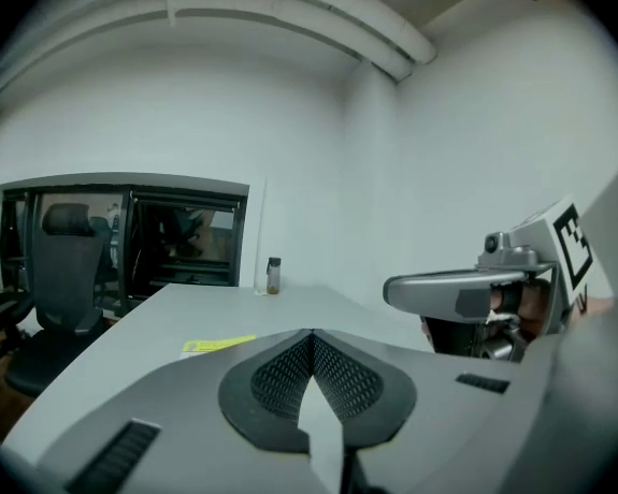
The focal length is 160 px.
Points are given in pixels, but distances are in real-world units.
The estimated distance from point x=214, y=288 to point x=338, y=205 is 94.7 cm.
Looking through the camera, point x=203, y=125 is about 76.2 cm away.
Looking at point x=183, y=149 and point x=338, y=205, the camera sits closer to point x=183, y=149.
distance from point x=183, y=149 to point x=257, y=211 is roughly 58.9 cm
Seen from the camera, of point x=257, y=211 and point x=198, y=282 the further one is point x=198, y=282.
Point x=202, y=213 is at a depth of 114.2 cm.
